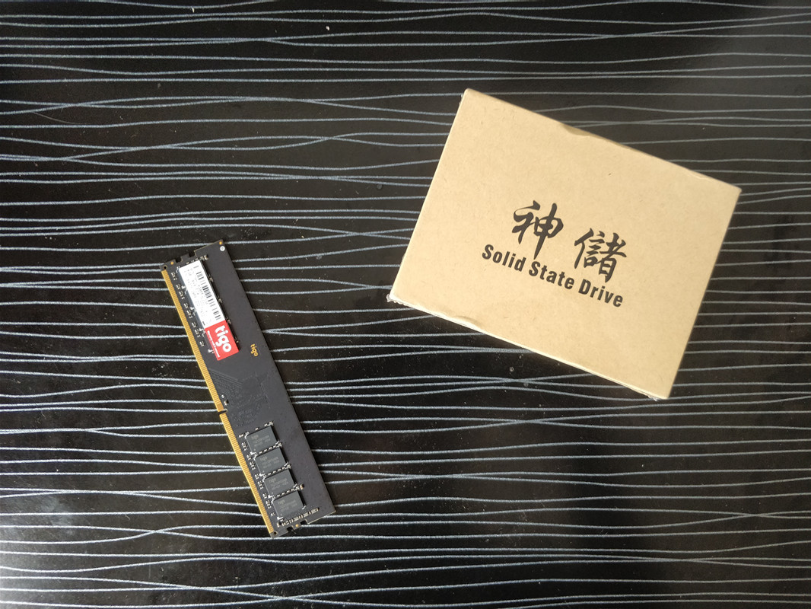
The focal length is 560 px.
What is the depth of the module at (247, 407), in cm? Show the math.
Opposite edges: (190, 252), (302, 525)
True span ≈ 13.4 cm
Apparent span = √((302 - 190)² + (525 - 252)²) = 295 px
Depth = focal length × true span / apparent span = 560 × 13.4 / 295 = 25.4 cm
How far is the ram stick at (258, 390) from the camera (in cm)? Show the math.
Opposite edges: (191, 252), (302, 524)
True span ≈ 13.3 cm
Apparent span = √((302 - 191)² + (524 - 252)²) = 294 px
Depth = focal length × true span / apparent span = 560 × 13.3 / 294 = 25.3 cm
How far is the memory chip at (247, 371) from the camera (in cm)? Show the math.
Opposite edges: (190, 253), (303, 524)
True span ≈ 13.3 cm
Apparent span = √((303 - 190)² + (524 - 253)²) = 294 px
Depth = focal length × true span / apparent span = 560 × 13.3 / 294 = 25.3 cm
